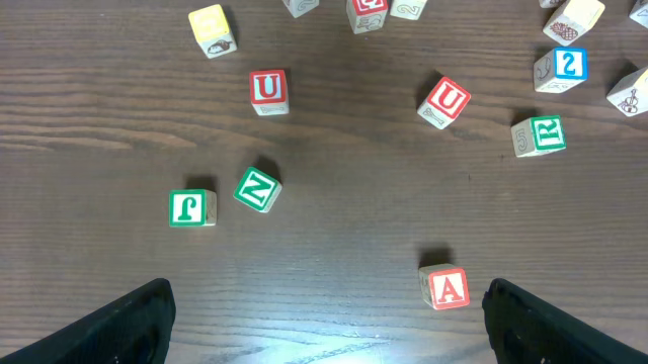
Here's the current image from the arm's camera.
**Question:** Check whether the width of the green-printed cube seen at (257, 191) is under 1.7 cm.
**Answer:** no

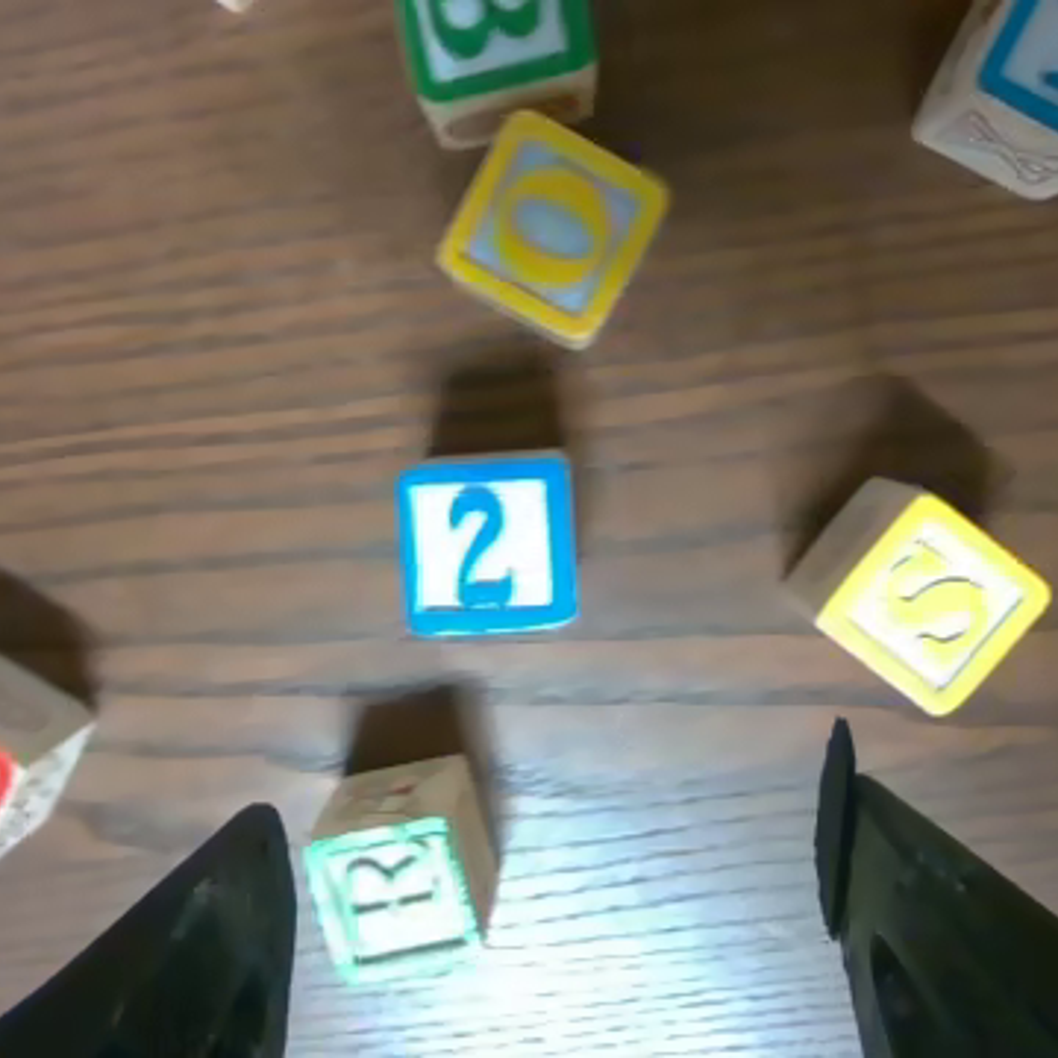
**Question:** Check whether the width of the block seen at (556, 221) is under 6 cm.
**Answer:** yes

